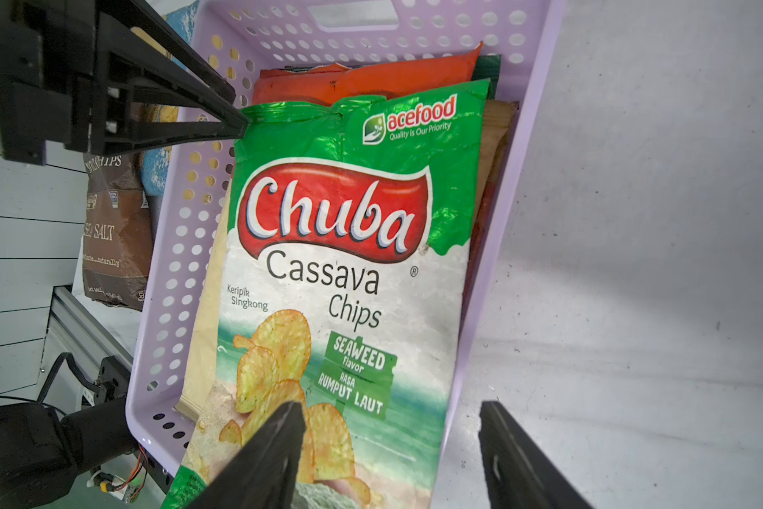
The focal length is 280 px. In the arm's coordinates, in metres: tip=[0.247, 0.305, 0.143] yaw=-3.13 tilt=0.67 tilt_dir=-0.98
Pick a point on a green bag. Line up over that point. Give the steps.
Green bag: at (352, 209)
Spot straight below the gripper: (435, 370)
Gap right in the image ≈ -0.052 m
Gap up in the image ≈ 0.084 m
Image right, in the arm's axes = (cos(yaw), sin(yaw)) = (cos(-3.13), sin(-3.13)) = (-1.000, -0.012)
Image up, in the arm's axes = (-sin(yaw), cos(yaw)) = (0.012, -1.000)
Move = gap right × image right + gap up × image up = -0.052 × (-1.000, -0.012) + 0.084 × (0.012, -1.000) = (0.053, -0.083) m
Target = tip + move = (0.247, 0.305) + (0.053, -0.083) = (0.300, 0.222) m
Distance to move = √(0.053² + (-0.083)²) = 0.098 m
Lined up before the move (within 0.02 m)? 0.098 ≥ 0.02, so no
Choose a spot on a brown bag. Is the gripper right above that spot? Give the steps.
Brown bag: at (117, 237)
Spot straight below the gripper: (435, 370)
Gap right in the image ≈ -0.404 m
Gap up in the image ≈ 0.089 m
Image right, in the arm's axes = (cos(yaw), sin(yaw)) = (cos(-3.13), sin(-3.13)) = (-1.000, -0.012)
Image up, in the arm's axes = (-sin(yaw), cos(yaw)) = (0.012, -1.000)
Move = gap right × image right + gap up × image up = -0.404 × (-1.000, -0.012) + 0.089 × (0.012, -1.000) = (0.405, -0.084) m
Target = tip + move = (0.247, 0.305) + (0.405, -0.084) = (0.652, 0.221) m
Distance to move = √(0.405² + (-0.084)²) = 0.414 m
Lined up (within 0.02 m)? 0.414 ≥ 0.02, so no
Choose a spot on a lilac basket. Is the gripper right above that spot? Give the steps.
Lilac basket: at (250, 36)
Spot straight below the gripper: (435, 370)
Gap right in the image ≈ -0.161 m
Gap up in the image ≈ 0.234 m
Image right, in the arm's axes = (cos(yaw), sin(yaw)) = (cos(-3.13), sin(-3.13)) = (-1.000, -0.012)
Image up, in the arm's axes = (-sin(yaw), cos(yaw)) = (0.012, -1.000)
Move = gap right × image right + gap up × image up = -0.161 × (-1.000, -0.012) + 0.234 × (0.012, -1.000) = (0.164, -0.232) m
Target = tip + move = (0.247, 0.305) + (0.164, -0.232) = (0.411, 0.073) m
Distance to move = √(0.164² + (-0.232)²) = 0.284 m
Lined up (within 0.02 m)? 0.284 ≥ 0.02, so no
